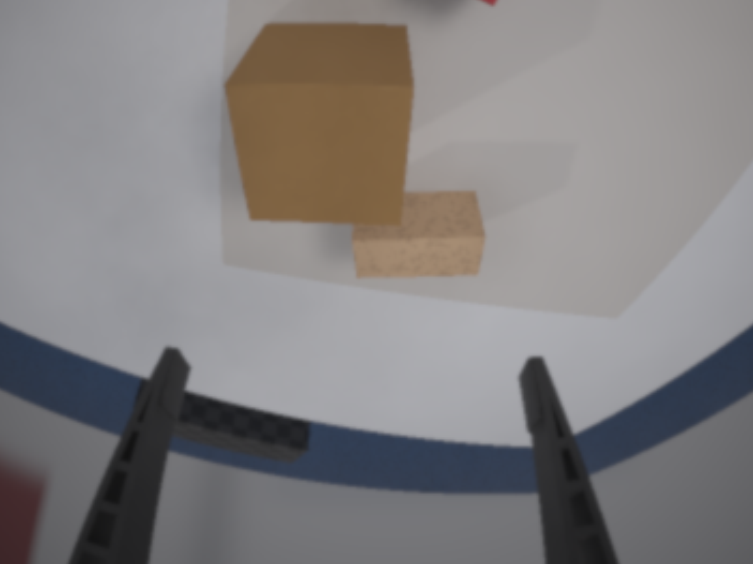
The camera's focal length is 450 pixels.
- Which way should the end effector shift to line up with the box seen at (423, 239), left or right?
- Right.
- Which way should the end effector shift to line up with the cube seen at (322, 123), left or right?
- Left.
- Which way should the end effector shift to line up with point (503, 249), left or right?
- Right.
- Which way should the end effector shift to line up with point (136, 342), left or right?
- Left.
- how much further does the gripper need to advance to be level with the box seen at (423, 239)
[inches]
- Roughly 4.0 in.
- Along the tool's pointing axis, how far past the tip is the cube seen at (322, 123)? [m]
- Roughly 0.074 m.
